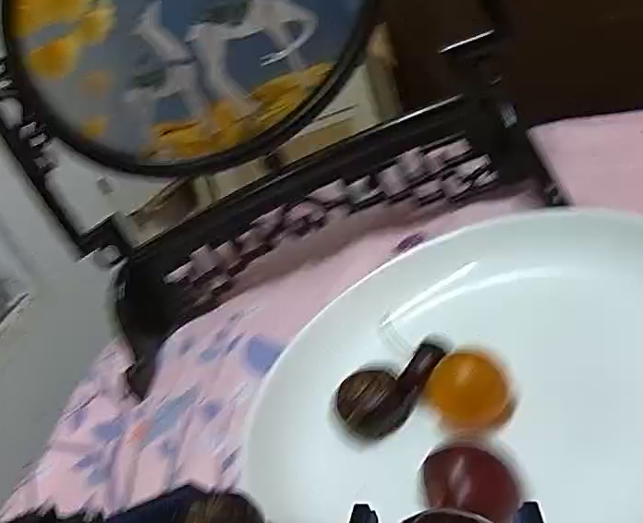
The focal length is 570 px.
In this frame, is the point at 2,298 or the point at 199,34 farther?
the point at 2,298

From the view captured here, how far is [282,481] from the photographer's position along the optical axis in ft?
0.873

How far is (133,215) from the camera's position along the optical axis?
1.475m

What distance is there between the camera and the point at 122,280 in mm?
495

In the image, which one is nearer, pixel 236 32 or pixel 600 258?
pixel 600 258

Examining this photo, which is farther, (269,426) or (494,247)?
(494,247)

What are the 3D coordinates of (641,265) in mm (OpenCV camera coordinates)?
(166, -3, 266)

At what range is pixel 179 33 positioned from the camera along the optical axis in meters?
0.400

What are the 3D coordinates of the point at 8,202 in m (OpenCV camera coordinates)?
(-0.760, -0.175, 1.226)

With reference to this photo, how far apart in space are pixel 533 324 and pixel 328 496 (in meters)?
0.143

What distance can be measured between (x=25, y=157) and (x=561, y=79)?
928mm

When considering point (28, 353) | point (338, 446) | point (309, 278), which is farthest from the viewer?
point (28, 353)

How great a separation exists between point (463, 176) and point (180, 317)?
0.936 ft

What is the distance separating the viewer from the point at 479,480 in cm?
18.4

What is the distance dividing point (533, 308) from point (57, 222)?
1.343ft

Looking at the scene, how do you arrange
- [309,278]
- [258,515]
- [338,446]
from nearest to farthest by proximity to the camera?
[258,515], [338,446], [309,278]

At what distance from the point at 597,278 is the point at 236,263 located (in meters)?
0.307

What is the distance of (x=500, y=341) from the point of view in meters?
0.296

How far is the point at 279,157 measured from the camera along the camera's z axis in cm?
44.3

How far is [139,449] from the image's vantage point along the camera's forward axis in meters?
0.406

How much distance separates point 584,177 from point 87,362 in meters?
1.269

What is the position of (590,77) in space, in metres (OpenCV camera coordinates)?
(0.483, -0.373, 0.960)

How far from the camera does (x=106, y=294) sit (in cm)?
139.9
